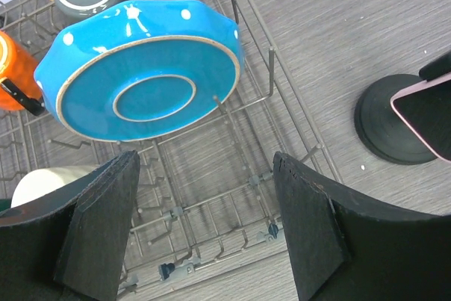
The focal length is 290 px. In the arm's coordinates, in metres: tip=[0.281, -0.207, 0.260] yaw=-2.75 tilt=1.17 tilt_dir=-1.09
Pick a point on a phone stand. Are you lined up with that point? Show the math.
Phone stand: pixel (384, 133)
Going straight down, the gripper lands at: (243, 189)
Error right in the picture ~ 0.171 m
Error up in the picture ~ 0.060 m
Picture right, in the arm's axes = (cos(yaw), sin(yaw)) = (cos(-2.75), sin(-2.75)) = (-0.924, -0.382)
Picture up, in the arm's axes = (-sin(yaw), cos(yaw)) = (0.382, -0.924)
Move = error right * picture right + error up * picture up = 0.171 * (-0.924, -0.382) + 0.060 * (0.382, -0.924) = (-0.135, -0.121) m
Goal = tip + move = (0.281, -0.207) + (-0.135, -0.121) = (0.146, -0.328) m
Distance to move = sqrt((-0.135)**2 + (-0.121)**2) = 0.181 m
Lined up (within 0.02 m)? 0.181 >= 0.02, so no
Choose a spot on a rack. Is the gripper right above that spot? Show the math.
Rack: pixel (206, 214)
Going straight down, the gripper lands at: (243, 189)
Error right in the picture ~ -0.049 m
Error up in the picture ~ -0.032 m
Picture right, in the arm's axes = (cos(yaw), sin(yaw)) = (cos(-2.75), sin(-2.75)) = (-0.924, -0.382)
Picture up, in the arm's axes = (-sin(yaw), cos(yaw)) = (0.382, -0.924)
Move = error right * picture right + error up * picture up = -0.049 * (-0.924, -0.382) + (-0.032) * (0.382, -0.924) = (0.033, 0.048) m
Goal = tip + move = (0.281, -0.207) + (0.033, 0.048) = (0.314, -0.159) m
Distance to move = sqrt(0.033**2 + 0.048**2) = 0.058 m
Lined up (within 0.02 m)? 0.058 >= 0.02, so no
